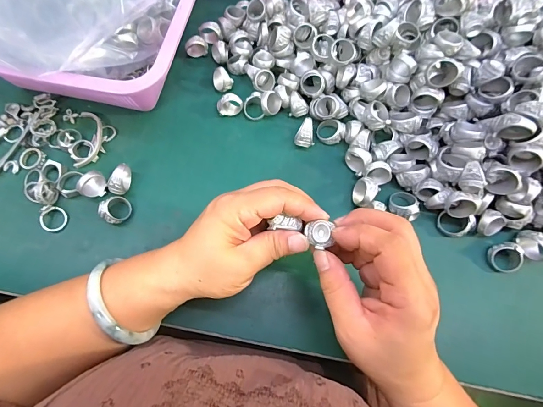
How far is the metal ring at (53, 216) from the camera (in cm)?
30.8
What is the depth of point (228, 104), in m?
0.34
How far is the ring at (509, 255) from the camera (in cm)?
29.0
